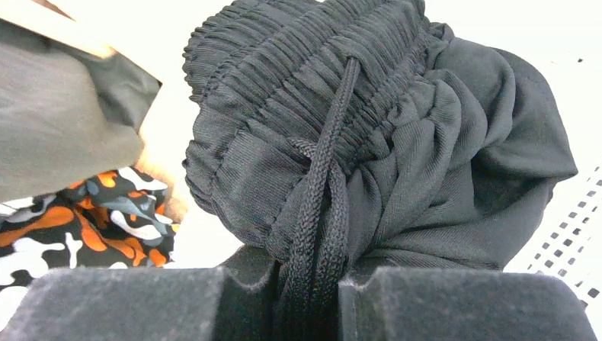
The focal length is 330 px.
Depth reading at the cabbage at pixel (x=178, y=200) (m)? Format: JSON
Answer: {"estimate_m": null}
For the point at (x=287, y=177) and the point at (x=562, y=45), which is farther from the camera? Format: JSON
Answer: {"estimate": "point at (x=562, y=45)"}
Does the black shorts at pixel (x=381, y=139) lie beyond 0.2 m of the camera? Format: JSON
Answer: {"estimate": false}
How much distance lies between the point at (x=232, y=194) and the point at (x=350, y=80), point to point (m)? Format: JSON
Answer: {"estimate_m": 0.051}
